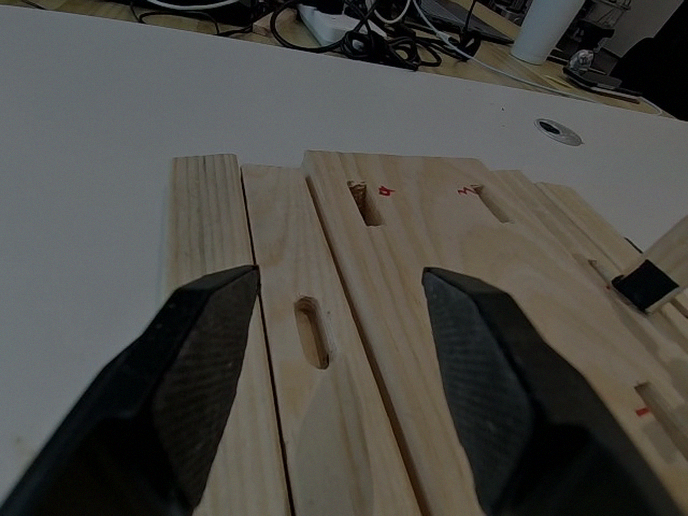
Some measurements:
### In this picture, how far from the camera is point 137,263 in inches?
5.9

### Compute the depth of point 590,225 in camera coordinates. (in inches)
8.8

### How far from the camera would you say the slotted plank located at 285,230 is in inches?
6.1

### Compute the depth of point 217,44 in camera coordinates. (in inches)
13.0

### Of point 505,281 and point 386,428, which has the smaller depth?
point 386,428

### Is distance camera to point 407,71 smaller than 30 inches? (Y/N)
Y

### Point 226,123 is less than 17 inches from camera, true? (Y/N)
Y

